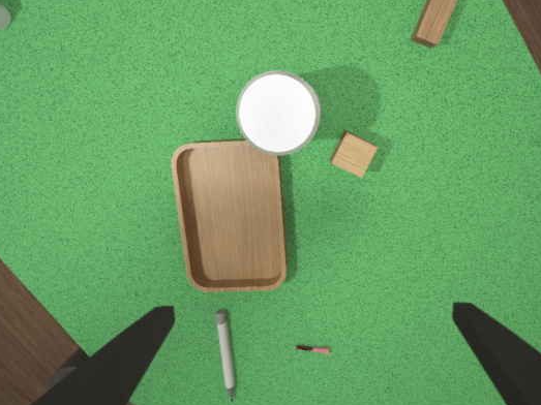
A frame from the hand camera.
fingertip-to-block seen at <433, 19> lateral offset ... Right by 12.6 cm
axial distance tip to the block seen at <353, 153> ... 29.2 cm
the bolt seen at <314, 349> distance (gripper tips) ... 42.6 cm
